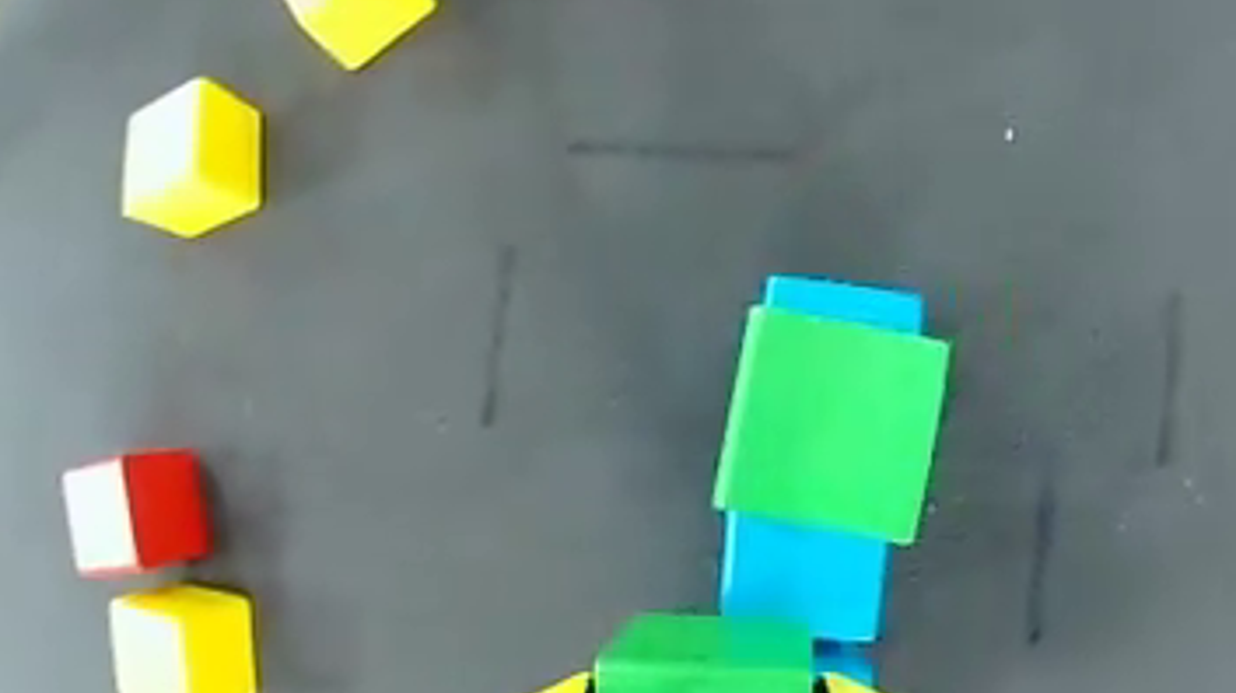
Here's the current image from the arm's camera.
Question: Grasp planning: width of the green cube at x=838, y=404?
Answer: I'd estimate 2.9 cm.

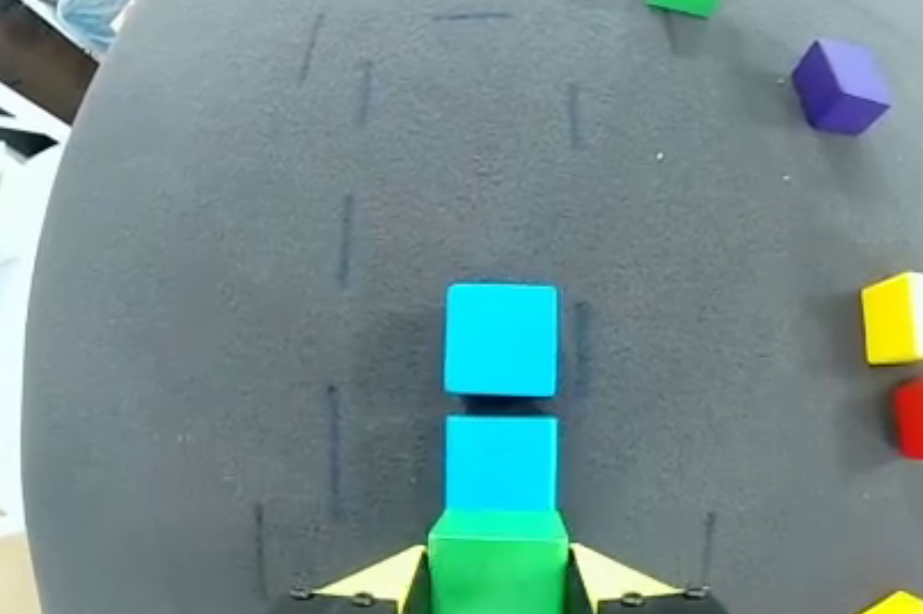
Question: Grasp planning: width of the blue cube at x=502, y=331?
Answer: I'd estimate 3.0 cm.

